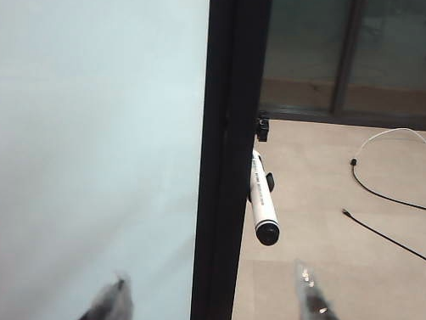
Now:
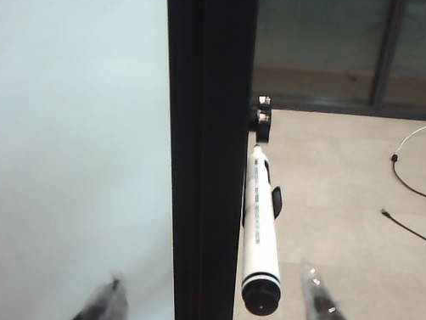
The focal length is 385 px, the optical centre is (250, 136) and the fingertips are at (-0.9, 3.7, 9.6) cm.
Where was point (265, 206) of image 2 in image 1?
[264, 184]
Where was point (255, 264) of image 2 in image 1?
[263, 216]
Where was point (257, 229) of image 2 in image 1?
[261, 197]
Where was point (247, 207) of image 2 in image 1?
[251, 185]
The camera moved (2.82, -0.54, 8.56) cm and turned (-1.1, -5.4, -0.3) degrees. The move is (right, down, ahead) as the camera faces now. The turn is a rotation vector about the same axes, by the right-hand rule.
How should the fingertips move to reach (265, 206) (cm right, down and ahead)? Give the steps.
In image 1: (264, 184)
Lens distortion: small
Without the rotation = (264, 184) rotated by (1.1, 5.4, 0.3) degrees = (300, 177)
Disparity in x = 300 − 265 = 35 px
Pixels from centre = 300 − 250 = 50 px
Depth = (focal length × move right − pixels from centre × move ahead) / disparity = (385 × 2.82 − 50 × 8.56) / 35 = (1085.7 − 428) / 35 = 657.7 / 35 = 18.8 cm
Right of the camera = (x − centre x) × depth / focal length = (265 − 250) × 18.8 / 385 = 0.7 cm
Down from the camera = (y − centre y) × depth / focal length = (206 − 136) × 18.8 / 385 = 3.4 cm
Offset = (right, down, depth) − fingertips = (0.7, 3.4, 18.8) − (-0.9, 3.7, 9.6) = (1.6, -0.3, 9.2) cm
If I closed now, would that point be between the fingertips? no
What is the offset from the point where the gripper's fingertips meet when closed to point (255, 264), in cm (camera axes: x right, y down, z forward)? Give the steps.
In image 1: (263, 216)
Lens distortion: small
Without the rotation = (263, 216) rotated by (1.1, 5.4, 0.3) degrees = (299, 209)
Disparity in y = 209 − 264 = -55 px
Pixels from centre = 209 − 136 = 73 px
Depth = (focal length × move down − pixels from centre × move ahead) / disparity = (385 × (-0.54) − 73 × 8.56) / (-55) = (-207.9 − 624.88) / (-55) = -832.78 / (-55) = 15.1 cm
Right of the camera = (x − centre x) × depth / focal length = (255 − 250) × 15.1 / 385 = 0.2 cm
Down from the camera = (y − centre y) × depth / focal length = (264 − 136) × 15.1 / 385 = 5.0 cm
Offset = (right, down, depth) − fingertips = (0.2, 5.0, 15.1) − (-0.9, 3.7, 9.6) = (1.1, 1.3, 5.5) cm
If I closed now, would that point be between the fingertips? no
